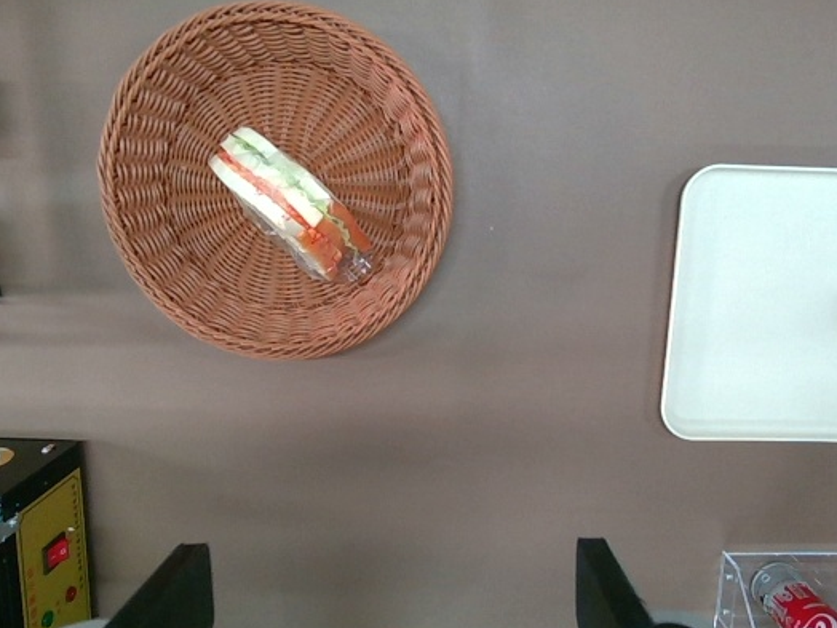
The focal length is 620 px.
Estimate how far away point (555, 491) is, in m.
0.627
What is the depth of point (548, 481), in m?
0.625
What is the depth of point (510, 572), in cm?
64.3
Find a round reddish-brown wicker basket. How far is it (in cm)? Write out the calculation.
Position in the image: (283, 69)
Endpoints: (275, 2), (275, 357)
Size in the image = 357 - 2 = 355 px
Actual size ≈ 28.9 cm
Depth = focal length × actual size / size in the image = 620 × 28.9 / 355 = 50.5 cm
